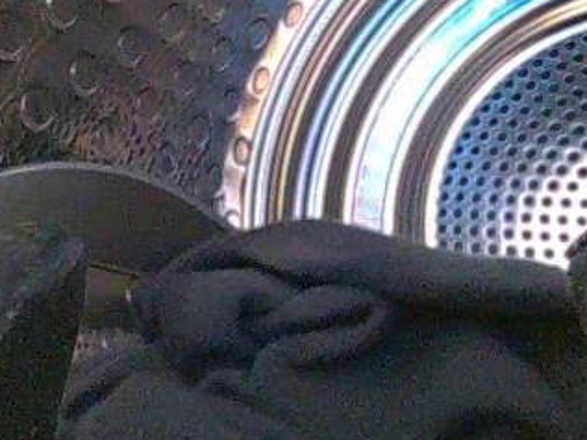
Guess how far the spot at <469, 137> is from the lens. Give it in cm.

Depth: 59.7 centimeters.

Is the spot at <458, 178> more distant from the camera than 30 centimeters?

yes

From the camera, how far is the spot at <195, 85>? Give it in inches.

The depth is 20.3 inches.

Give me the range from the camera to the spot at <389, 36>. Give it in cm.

That's 58.1 centimeters.

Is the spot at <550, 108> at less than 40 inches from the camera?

yes

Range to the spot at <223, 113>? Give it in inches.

Depth: 21.8 inches.

